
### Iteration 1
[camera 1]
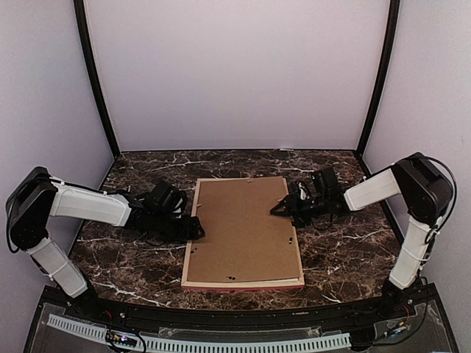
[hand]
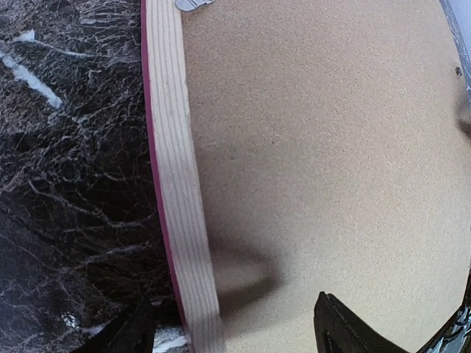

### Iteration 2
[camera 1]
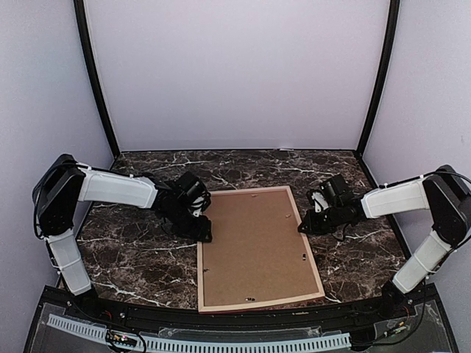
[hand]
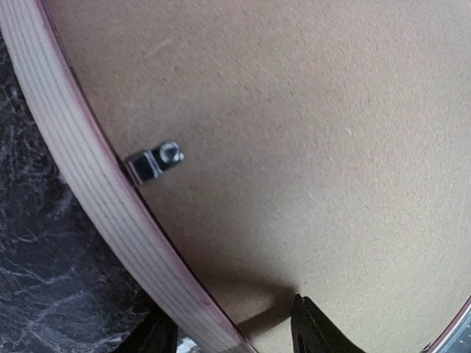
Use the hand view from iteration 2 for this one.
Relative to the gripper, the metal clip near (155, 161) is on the left.
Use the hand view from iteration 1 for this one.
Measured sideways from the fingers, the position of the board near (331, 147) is 52 mm right.
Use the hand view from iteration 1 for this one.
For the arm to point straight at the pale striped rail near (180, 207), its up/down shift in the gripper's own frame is 35 mm up.
